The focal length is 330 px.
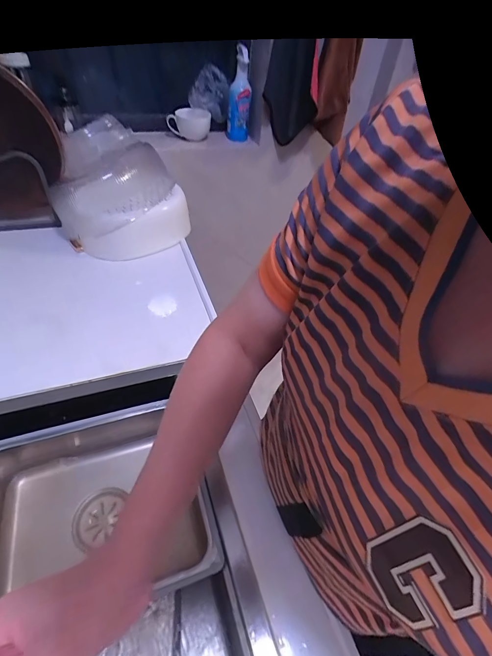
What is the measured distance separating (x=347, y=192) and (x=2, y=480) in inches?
23.90

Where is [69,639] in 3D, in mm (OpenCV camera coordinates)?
(-101, 179, 190)

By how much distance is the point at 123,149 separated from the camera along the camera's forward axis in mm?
760

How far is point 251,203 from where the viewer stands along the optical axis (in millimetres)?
1078

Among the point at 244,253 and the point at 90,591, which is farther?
the point at 244,253

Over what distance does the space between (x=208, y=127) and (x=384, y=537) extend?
3.728ft

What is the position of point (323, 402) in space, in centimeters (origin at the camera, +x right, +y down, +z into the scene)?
(5.8, 5.6, 24.7)

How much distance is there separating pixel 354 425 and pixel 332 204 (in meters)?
0.155

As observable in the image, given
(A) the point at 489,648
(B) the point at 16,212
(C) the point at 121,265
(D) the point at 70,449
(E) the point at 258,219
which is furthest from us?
(E) the point at 258,219

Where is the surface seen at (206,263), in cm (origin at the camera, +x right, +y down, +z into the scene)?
(-13.3, -21.6, 110.0)

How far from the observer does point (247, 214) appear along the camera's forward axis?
1.093 m

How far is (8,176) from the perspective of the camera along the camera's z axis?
773mm

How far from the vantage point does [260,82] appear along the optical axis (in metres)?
0.863

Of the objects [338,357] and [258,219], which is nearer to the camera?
[338,357]

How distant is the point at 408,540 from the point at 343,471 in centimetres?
5.1

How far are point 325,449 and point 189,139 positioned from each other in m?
1.031

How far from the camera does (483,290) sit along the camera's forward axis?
0.168 m

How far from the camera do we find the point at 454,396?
17.3cm

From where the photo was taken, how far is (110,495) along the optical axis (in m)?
0.531

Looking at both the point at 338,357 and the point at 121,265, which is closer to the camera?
the point at 338,357

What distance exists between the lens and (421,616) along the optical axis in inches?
7.06

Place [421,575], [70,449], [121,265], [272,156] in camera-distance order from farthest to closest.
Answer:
[272,156] > [121,265] > [70,449] > [421,575]

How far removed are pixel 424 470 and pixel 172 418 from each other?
201 millimetres
